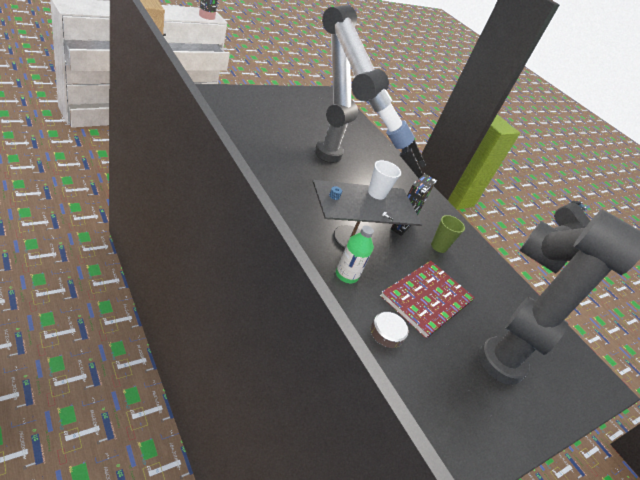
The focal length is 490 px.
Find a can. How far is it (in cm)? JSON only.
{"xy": [389, 330], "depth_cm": 114.1}
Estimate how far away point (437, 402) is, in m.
1.074
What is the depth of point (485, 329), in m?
1.286
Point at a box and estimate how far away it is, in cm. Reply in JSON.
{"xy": [416, 199], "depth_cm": 139.4}
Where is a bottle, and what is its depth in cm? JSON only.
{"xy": [355, 256], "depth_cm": 120.7}
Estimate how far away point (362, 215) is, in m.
1.260
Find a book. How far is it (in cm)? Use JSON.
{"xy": [427, 298], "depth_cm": 128.8}
